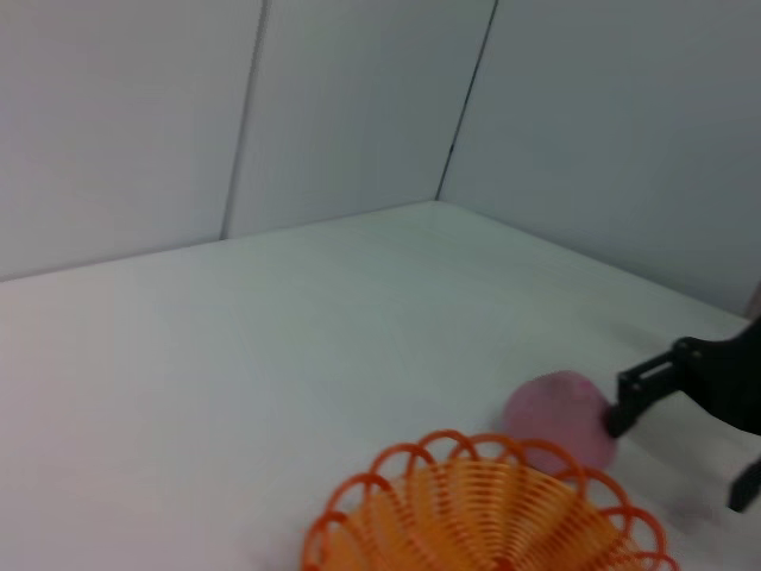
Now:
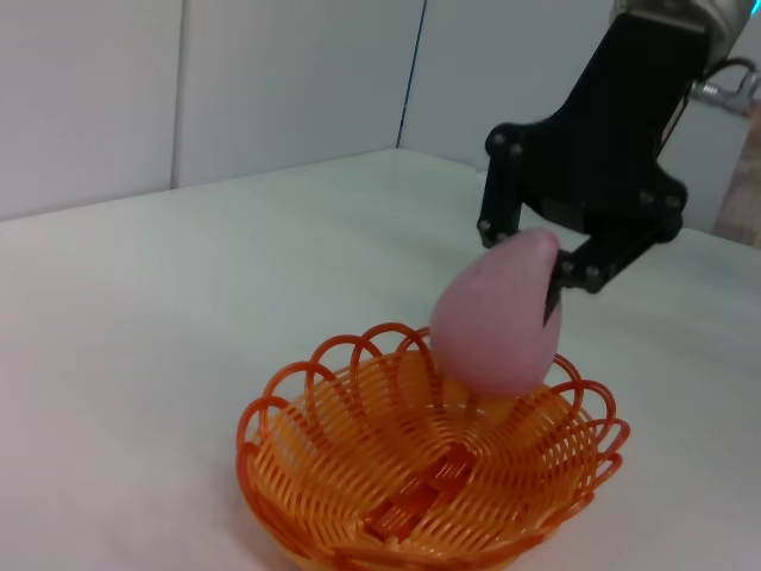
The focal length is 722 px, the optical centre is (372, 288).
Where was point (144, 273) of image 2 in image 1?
[196, 334]
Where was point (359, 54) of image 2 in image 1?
[410, 112]
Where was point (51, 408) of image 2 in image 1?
[111, 486]
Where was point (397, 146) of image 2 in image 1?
[437, 199]
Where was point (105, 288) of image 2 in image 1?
[159, 350]
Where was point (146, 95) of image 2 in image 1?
[209, 153]
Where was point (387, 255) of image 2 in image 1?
[428, 325]
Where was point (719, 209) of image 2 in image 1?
[755, 293]
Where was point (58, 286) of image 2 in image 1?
[116, 345]
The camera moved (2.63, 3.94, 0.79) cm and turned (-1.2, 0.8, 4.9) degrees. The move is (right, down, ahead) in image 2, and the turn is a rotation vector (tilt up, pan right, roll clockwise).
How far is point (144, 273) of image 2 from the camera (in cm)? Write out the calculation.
In image 1: (196, 334)
Lens distortion: small
Without the rotation = (196, 334) rotated by (1.2, -0.8, -4.9) degrees = (189, 334)
Parallax in y = 334 − 273 = 61 px
Pixels from centre = 334 − 288 = 46 px
Depth = (focal length × move down − pixels from centre × move ahead) / parallax = (722 × 3.94 − 46 × 0.79) / 61 = (2844.68 − 36.34) / 61 = 2808.34 / 61 = 46.0 cm
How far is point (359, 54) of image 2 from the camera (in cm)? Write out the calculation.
In image 1: (410, 112)
Lens distortion: small
Without the rotation = (410, 112) rotated by (1.2, -0.8, -4.9) degrees = (384, 94)
Parallax in y = 94 − 54 = 40 px
Pixels from centre = 94 − 288 = -194 px
Depth = (focal length × move down − pixels from centre × move ahead) / parallax = (722 × 3.94 − (-194) × 0.79) / 40 = (2844.68 − (-153.26)) / 40 = 2997.94 / 40 = 74.9 cm
